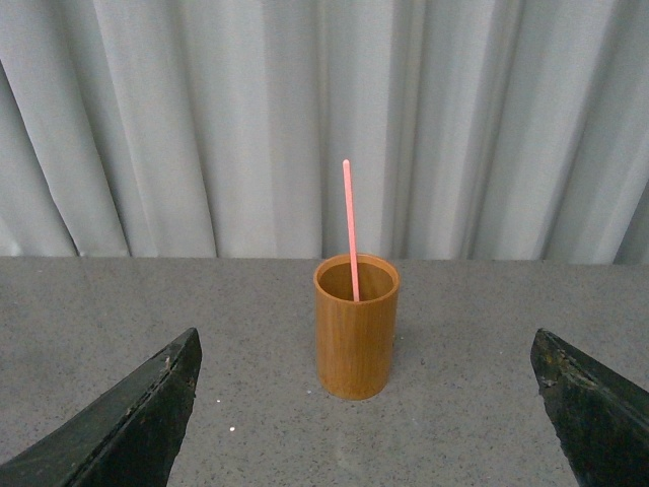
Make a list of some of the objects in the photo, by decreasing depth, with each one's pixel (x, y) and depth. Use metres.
gray curtain: [476, 129], 0.550 m
brown cup: [355, 339], 0.370 m

